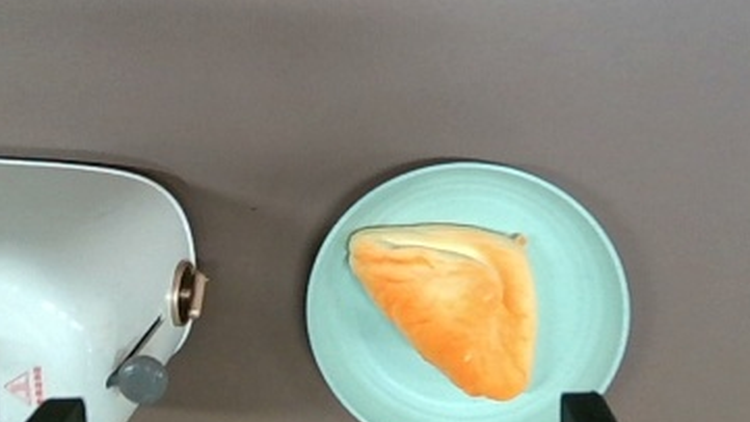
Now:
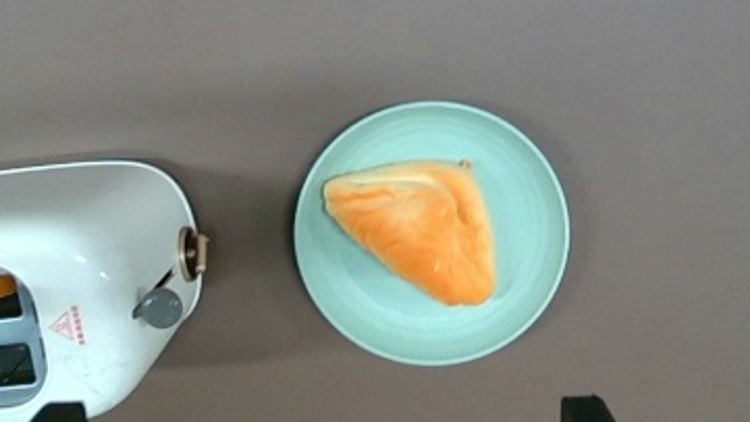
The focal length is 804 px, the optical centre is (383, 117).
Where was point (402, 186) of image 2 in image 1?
[443, 256]
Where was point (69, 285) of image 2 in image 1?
[34, 341]
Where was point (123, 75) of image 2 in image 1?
[138, 71]
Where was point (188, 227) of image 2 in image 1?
[186, 261]
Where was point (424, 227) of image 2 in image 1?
[462, 310]
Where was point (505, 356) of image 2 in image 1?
out of view
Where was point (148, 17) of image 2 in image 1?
[177, 8]
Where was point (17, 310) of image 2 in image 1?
out of view
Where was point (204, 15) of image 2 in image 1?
[243, 17]
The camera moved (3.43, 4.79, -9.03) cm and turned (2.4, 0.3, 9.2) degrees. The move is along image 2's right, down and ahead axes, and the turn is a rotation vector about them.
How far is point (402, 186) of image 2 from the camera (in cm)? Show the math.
Same point in image 1: (443, 256)
Lens distortion: small
With the camera's turn undone = (443, 256) rotated by (-2.4, -0.3, -9.2) degrees = (464, 280)
Parallax in y = 280 - 186 = 94 px
Pixels from centre = 280 - 117 = 163 px
Depth = (focal length * move down - pixels from centre * move ahead) / parallax = (804 * 4.79 - 163 * (-9.03)) / 94 = (3851.16 - (-1471.89)) / 94 = 5323.05 / 94 = 56.6 cm
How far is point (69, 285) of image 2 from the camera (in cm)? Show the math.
Same point in image 1: (34, 341)
Lens distortion: small
With the camera's turn undone = (34, 341) rotated by (-2.4, -0.3, -9.2) degrees = (68, 433)
Parallax in y = 433 - 285 = 148 px
Pixels from centre = 433 - 117 = 316 px
Depth = (focal length * move down - pixels from centre * move ahead) / parallax = (804 * 4.79 - 316 * (-9.03)) / 148 = (3851.16 - (-2853.48)) / 148 = 6704.64 / 148 = 45.3 cm
